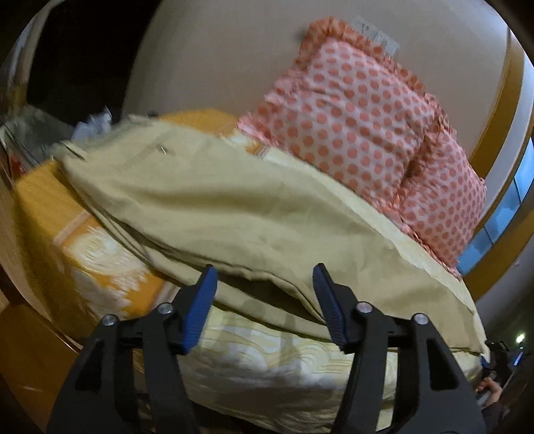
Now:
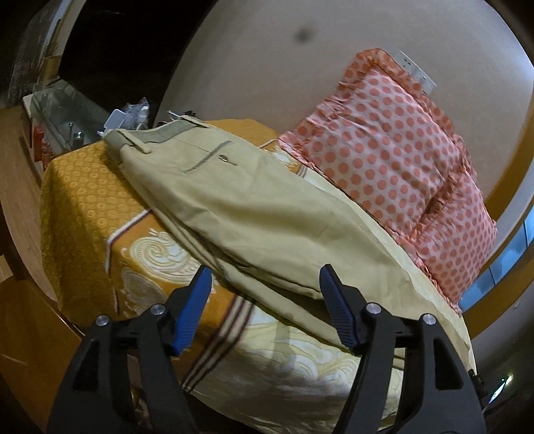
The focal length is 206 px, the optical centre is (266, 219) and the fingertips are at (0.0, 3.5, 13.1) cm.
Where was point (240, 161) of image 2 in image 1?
[178, 148]
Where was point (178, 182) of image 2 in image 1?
[108, 179]
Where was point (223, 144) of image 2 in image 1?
[163, 134]
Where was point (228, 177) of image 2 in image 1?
[161, 166]
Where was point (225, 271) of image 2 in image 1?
[151, 258]
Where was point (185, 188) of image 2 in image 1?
[113, 183]
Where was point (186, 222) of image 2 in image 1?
[114, 215]
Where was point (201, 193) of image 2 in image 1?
[128, 186]
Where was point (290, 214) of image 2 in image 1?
[227, 192]
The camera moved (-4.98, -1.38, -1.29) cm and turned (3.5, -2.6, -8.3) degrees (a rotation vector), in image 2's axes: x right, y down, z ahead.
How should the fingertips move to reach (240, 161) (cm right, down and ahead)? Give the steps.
Same point in image 1: (178, 148)
Lens distortion: too large to triangulate
Depth by eye ≈ 24.4 cm
Right of the camera ≈ -3.1 cm
Down from the camera ≈ -7.1 cm
Offset = (right, down, depth) - fingertips = (-3.1, -7.1, 24.4) - (0.0, 3.5, 13.1) = (-3.1, -10.6, 11.3) cm
If I closed now, would that point be between the fingertips? no
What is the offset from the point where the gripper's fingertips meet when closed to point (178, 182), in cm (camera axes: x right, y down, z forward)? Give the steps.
Same point in image 1: (108, 179)
Lens distortion: too large to triangulate
Depth by eye ≈ 15.8 cm
Right of the camera ≈ -7.3 cm
Down from the camera ≈ -3.0 cm
Offset = (right, down, depth) - fingertips = (-7.3, -3.0, 15.8) - (0.0, 3.5, 13.1) = (-7.3, -6.5, 2.7) cm
If I closed now, would that point be between the fingertips? no
